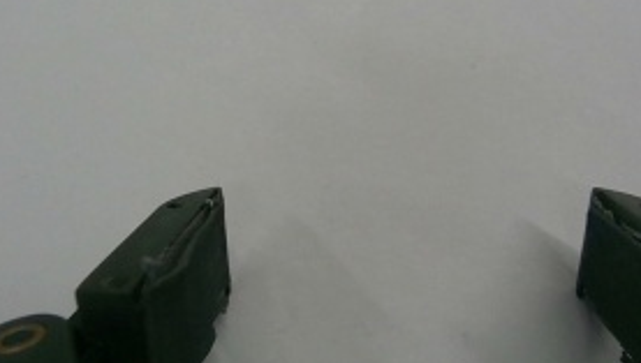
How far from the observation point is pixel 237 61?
0.143 metres

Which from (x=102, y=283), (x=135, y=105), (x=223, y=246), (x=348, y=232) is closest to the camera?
(x=102, y=283)

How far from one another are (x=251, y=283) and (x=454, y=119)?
6.6 centimetres

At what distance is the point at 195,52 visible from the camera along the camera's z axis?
0.146 m

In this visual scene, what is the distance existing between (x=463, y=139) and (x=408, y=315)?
1.88 inches

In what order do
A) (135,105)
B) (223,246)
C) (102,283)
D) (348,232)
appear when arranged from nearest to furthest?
(102,283) < (223,246) < (348,232) < (135,105)

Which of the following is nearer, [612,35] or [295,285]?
[295,285]

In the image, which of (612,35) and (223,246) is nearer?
(223,246)

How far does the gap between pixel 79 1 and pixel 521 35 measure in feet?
0.433

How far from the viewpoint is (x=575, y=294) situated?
10.5 centimetres

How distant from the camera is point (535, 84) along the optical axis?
13.3 centimetres

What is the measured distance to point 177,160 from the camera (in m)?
0.128

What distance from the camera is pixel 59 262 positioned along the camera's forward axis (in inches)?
4.60

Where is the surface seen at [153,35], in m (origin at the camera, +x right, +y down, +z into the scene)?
(-0.047, -0.042, 0.149)

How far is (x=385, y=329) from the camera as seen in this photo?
0.105 metres

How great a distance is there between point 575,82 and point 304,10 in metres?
0.080

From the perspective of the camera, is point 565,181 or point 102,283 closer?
point 102,283

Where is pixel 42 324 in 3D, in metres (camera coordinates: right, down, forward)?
(-0.034, 0.018, 0.064)

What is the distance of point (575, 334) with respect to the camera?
0.101 meters

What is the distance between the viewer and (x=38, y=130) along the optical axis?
0.443 feet

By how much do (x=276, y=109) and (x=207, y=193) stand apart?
49mm

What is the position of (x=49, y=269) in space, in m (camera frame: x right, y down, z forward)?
(-0.060, 0.020, 0.116)

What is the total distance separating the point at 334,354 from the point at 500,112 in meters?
0.075
